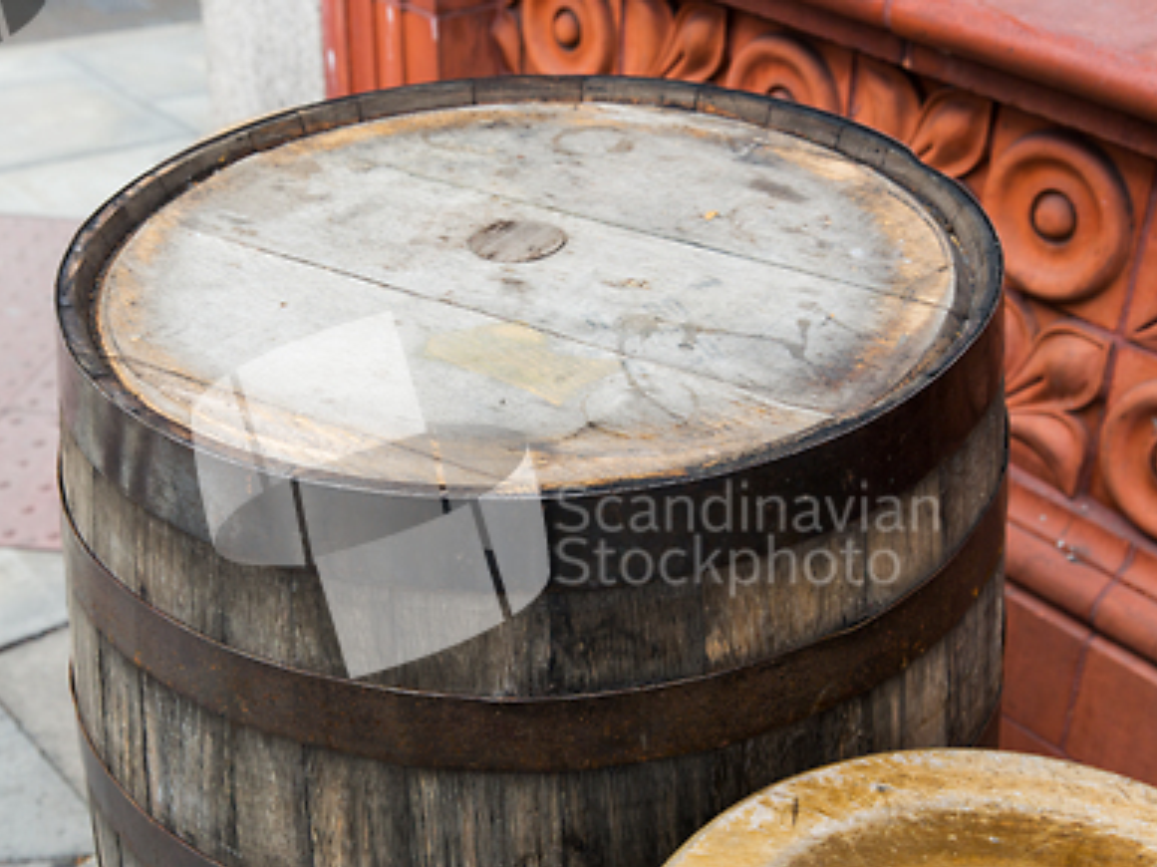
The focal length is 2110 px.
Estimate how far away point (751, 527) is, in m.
1.14
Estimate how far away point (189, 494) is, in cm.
116.0
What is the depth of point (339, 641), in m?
1.15
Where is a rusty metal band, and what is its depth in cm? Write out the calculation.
Location: (757, 473)
Opposite edges: (67, 330), (1000, 339)
Apparent size = √((1000 - 67)² + (339 - 330)²) = 933 px
Actual size ≈ 52.4 cm
Depth = focal length × actual size / apparent size = 2110 × 52.4 / 933 = 118.5 cm
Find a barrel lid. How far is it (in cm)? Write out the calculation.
Location: (530, 294)
Opposite edges: (94, 312), (961, 276)
Apparent size = √((961 - 94)² + (312 - 276)²) = 868 px
Actual size ≈ 52.5 cm
Depth = focal length × actual size / apparent size = 2110 × 52.5 / 868 = 127.6 cm
